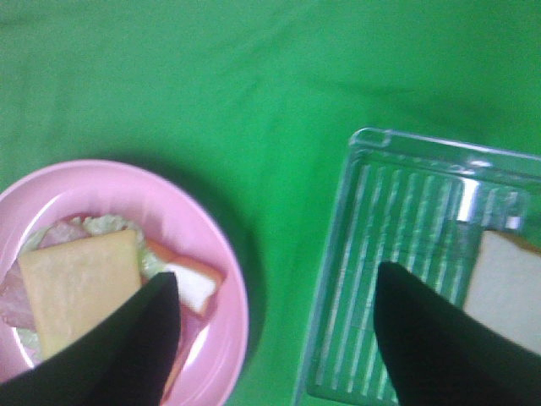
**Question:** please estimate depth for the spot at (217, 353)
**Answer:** 11.9 inches

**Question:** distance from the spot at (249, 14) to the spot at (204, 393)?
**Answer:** 10.4 inches

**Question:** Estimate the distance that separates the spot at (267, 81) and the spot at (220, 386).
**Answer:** 8.3 inches

